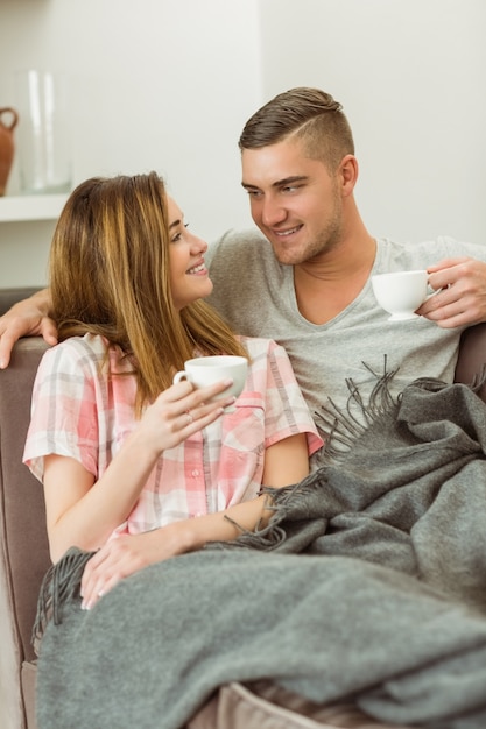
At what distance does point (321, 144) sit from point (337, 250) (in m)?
0.20

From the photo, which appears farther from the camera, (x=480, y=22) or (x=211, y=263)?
(x=480, y=22)

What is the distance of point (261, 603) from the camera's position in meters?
1.22

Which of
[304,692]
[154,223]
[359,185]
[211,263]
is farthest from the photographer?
[359,185]

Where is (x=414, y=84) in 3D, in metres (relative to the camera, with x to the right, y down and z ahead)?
(0.43, -0.70, 2.71)

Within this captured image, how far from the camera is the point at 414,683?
109cm

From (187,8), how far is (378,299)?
1.16m

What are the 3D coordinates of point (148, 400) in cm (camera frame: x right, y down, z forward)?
(-15, 6, 170)

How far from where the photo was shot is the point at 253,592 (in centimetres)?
123

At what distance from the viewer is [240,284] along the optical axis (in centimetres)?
205

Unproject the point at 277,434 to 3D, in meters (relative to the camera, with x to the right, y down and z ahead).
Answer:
(0.06, 0.12, 1.77)

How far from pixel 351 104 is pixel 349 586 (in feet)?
5.65

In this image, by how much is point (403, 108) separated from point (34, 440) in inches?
59.5

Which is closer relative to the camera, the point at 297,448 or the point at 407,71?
the point at 297,448

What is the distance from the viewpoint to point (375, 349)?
196 centimetres

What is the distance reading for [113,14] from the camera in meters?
2.56

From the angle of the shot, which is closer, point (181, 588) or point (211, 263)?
point (181, 588)

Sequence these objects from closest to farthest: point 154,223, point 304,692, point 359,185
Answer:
point 304,692 < point 154,223 < point 359,185

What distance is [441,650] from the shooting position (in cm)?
108

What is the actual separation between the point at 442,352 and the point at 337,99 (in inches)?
35.7

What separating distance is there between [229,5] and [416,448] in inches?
52.9

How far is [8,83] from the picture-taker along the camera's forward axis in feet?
8.44

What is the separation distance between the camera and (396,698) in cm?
110
